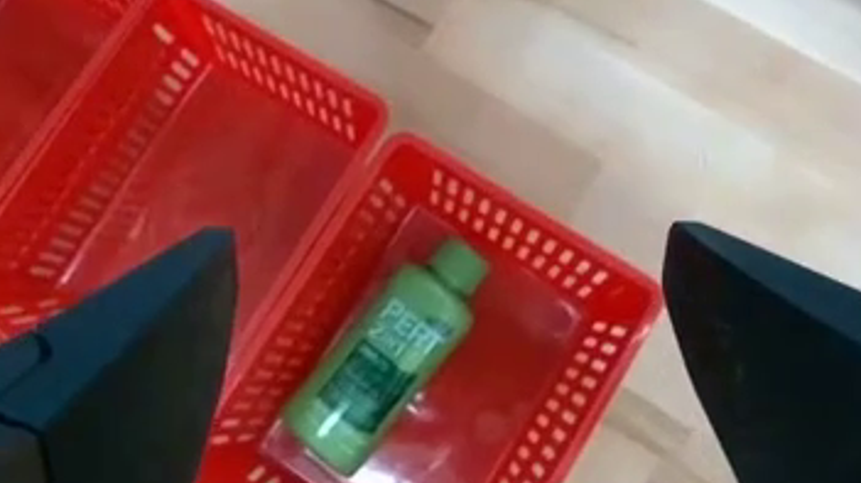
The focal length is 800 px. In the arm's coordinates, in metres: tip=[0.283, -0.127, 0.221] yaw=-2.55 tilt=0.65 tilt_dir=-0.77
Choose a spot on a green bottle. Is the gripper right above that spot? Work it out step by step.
Green bottle: pixel (383, 346)
Spot straight below the gripper: (506, 331)
Gap right in the image ≈ -0.046 m
Gap up in the image ≈ -0.006 m
Image right, in the arm's axes = (cos(yaw), sin(yaw)) = (cos(-2.55), sin(-2.55)) = (-0.830, -0.558)
Image up, in the arm's axes = (-sin(yaw), cos(yaw)) = (0.558, -0.830)
Move = gap right · image right + gap up · image up = -0.046 · (-0.830, -0.558) + (-0.006) · (0.558, -0.830) = (0.035, 0.031) m
Target = tip + move = (0.283, -0.127) + (0.035, 0.031) = (0.318, -0.096) m
Length of the move = √(0.035² + 0.031²) = 0.047 m
Lined up (within 0.02 m)? 0.047 ≥ 0.02, so no
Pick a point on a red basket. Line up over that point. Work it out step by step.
Red basket: pixel (594, 285)
Spot straight below the gripper: (506, 331)
Gap right in the image ≈ 0.034 m
Gap up in the image ≈ 0.017 m
Image right, in the arm's axes = (cos(yaw), sin(yaw)) = (cos(-2.55), sin(-2.55)) = (-0.830, -0.558)
Image up, in the arm's axes = (-sin(yaw), cos(yaw)) = (0.558, -0.830)
Move = gap right · image right + gap up · image up = 0.034 · (-0.830, -0.558) + 0.017 · (0.558, -0.830) = (-0.019, -0.033) m
Target = tip + move = (0.283, -0.127) + (-0.019, -0.033) = (0.264, -0.160) m
Length of the move = √((-0.019)² + (-0.033)²) = 0.038 m
Lined up before moving (within 0.02 m)? 0.038 ≥ 0.02, so no
